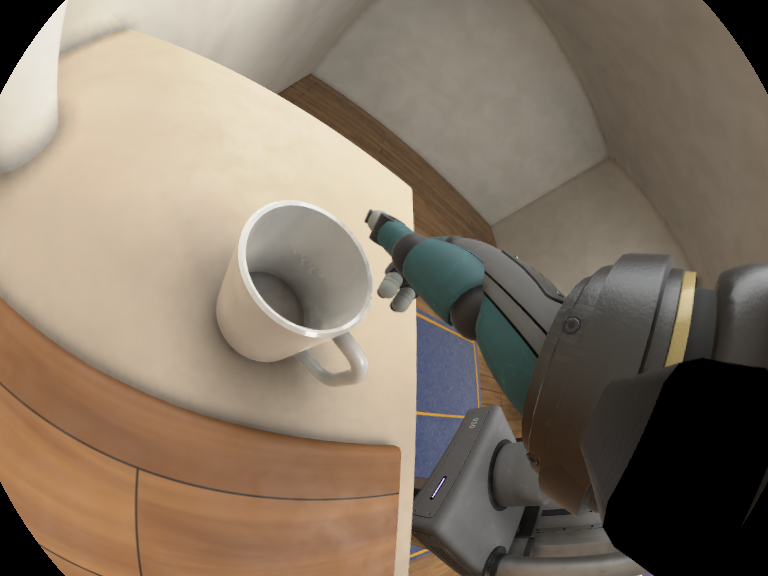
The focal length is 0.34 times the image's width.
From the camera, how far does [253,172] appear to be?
9.69 inches

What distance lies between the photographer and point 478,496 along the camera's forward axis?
0.982 feet

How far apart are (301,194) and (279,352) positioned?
20.6cm

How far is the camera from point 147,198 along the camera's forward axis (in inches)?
5.96

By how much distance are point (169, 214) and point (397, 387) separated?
0.285 meters

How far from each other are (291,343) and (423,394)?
5.224ft

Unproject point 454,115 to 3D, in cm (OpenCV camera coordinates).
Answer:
(95.2, -233.0, 287.6)

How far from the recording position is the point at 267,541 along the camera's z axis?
103mm

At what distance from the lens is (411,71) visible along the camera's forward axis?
2.409 m

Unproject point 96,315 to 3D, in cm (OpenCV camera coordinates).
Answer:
(-20.2, 1.9, 10.0)

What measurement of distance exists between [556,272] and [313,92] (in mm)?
3914

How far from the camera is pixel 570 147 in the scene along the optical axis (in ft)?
9.504

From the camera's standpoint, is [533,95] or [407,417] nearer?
[407,417]

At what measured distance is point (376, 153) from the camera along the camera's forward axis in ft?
8.281

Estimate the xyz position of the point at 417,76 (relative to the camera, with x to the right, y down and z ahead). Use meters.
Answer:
(0.418, -2.637, 2.461)

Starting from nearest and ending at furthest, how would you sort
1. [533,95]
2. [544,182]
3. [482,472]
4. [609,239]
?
1. [482,472]
2. [533,95]
3. [609,239]
4. [544,182]

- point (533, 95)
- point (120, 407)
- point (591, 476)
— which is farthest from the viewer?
point (533, 95)

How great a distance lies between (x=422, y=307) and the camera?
1949 mm

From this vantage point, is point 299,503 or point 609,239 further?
point 609,239

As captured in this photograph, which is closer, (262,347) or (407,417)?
(262,347)

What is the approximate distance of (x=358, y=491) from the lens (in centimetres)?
16.8

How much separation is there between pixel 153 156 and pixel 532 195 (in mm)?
4843

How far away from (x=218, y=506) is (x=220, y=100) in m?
0.442
